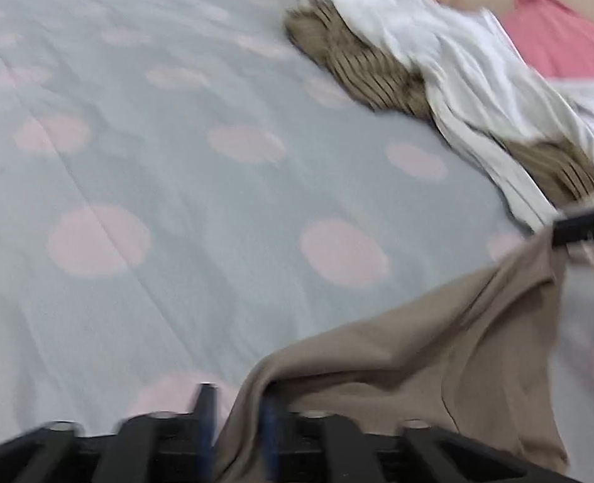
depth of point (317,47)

about 61.3 centimetres

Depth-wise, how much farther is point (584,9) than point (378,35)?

about 25.5 centimetres

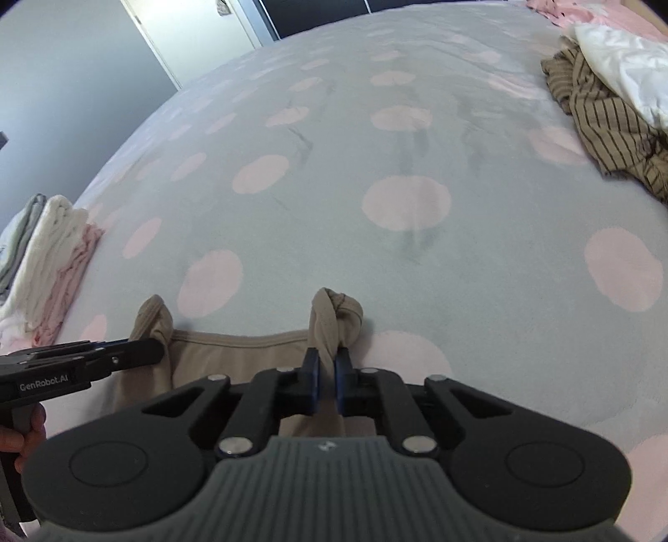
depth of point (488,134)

about 25.9 centimetres

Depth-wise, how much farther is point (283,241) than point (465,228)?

about 5.4 centimetres

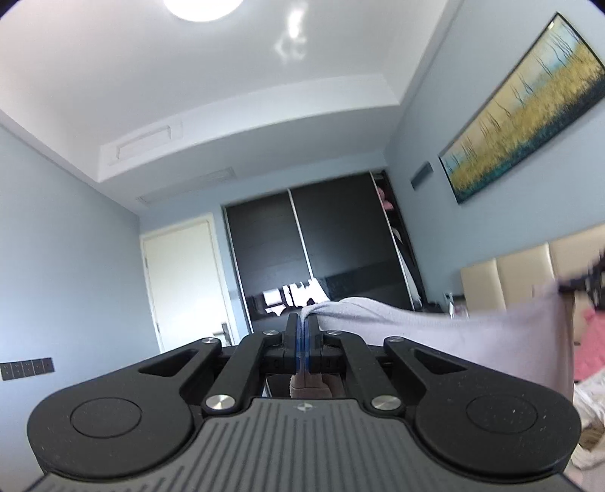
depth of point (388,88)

about 213.4 centimetres

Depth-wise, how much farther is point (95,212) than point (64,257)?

about 50.8 centimetres

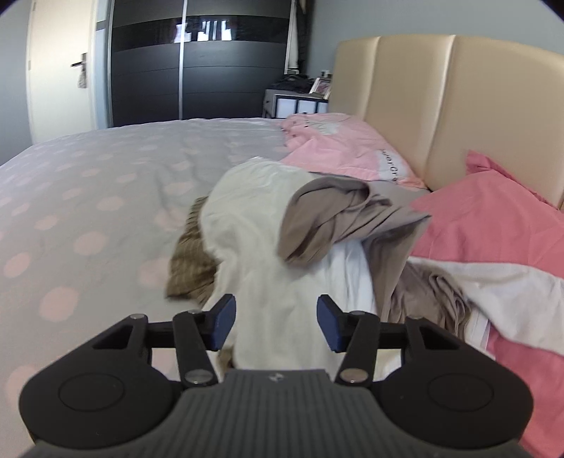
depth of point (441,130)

about 64.6 centimetres

